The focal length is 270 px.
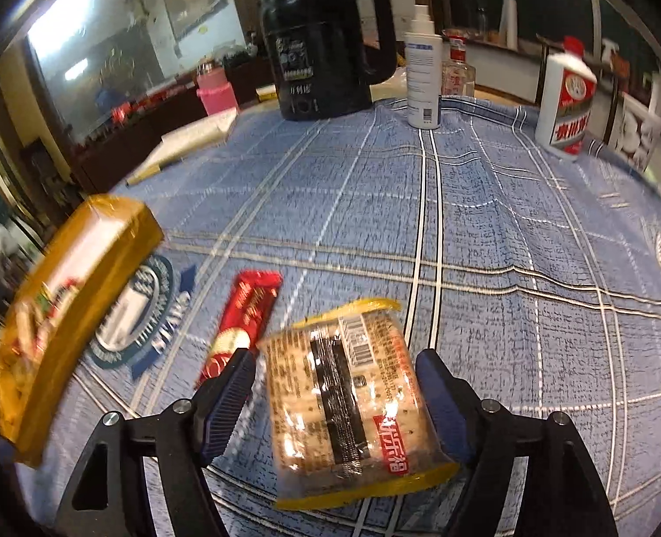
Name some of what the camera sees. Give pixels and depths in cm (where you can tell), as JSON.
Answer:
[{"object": "red-and-white bottle", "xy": [567, 102]}, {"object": "black kettle", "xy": [322, 50], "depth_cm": 28.4}, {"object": "white spray bottle", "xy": [422, 72], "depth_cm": 24.7}]

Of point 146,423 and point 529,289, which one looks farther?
point 529,289

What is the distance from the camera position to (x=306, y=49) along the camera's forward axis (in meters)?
0.282

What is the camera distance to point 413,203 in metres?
0.208

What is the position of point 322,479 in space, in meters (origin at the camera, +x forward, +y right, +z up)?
(0.078, -0.003, -0.079)

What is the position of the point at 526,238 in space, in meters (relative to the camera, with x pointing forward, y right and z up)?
(0.169, 0.152, 0.026)

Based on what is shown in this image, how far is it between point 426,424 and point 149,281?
0.233 m

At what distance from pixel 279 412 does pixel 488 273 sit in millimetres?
149

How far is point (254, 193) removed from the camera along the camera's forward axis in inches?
9.92

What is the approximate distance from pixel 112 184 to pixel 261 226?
131.5 cm

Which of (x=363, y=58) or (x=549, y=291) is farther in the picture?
(x=363, y=58)

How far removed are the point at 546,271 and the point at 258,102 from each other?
754mm

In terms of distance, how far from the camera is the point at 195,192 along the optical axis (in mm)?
281

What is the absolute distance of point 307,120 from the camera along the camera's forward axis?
1.207 ft

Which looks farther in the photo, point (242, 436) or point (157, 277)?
point (157, 277)

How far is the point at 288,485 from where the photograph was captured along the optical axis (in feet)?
0.260

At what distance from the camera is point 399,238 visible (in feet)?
0.606

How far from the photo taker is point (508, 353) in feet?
0.396
